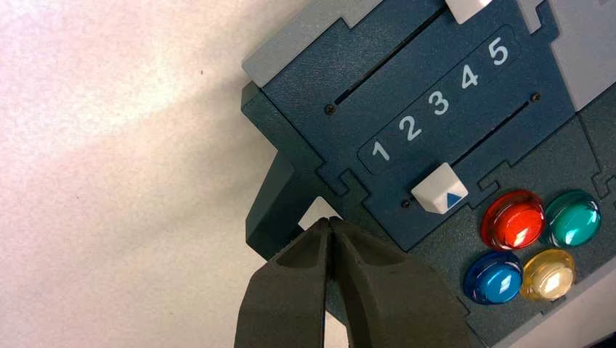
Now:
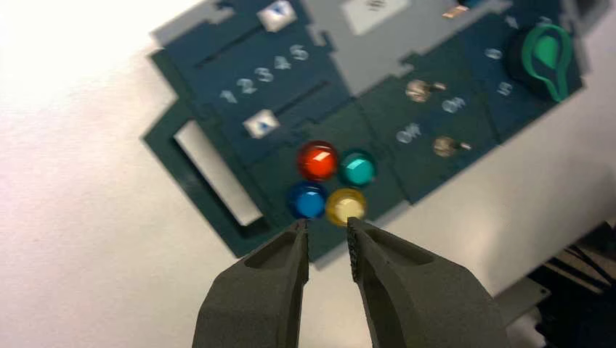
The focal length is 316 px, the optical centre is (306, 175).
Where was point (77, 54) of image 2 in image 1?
out of view
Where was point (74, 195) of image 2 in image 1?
[66, 189]
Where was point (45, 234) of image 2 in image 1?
[20, 241]
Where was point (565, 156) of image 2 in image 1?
out of view
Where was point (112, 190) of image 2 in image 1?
[125, 187]
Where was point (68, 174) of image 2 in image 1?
[58, 157]
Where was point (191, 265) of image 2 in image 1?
[229, 296]
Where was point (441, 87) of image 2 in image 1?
out of view
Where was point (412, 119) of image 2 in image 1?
out of view
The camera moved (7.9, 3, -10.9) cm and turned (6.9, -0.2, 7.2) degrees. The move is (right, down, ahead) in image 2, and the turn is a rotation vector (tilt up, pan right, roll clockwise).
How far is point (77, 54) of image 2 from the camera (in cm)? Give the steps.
Match in image 1: out of view, so can't triangulate
Estimated depth ≈ 27.0 cm
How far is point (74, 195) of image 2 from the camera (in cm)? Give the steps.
Match in image 1: (66, 189)
Lens distortion: small
Without the rotation = (66, 189) rotated by (-6.9, 0.2, -7.2) degrees = (69, 258)
Shift in y = 258 - 195 = 63 px
Pixels from centre = 258 - 175 = 83 px
Depth = (focal length * move down - pixels from centre * move ahead) / shift = (316 * 3 - 83 * (-10.9)) / 63 = (948 - (-904.7)) / 63 = 1852.7 / 63 = 29.4 cm
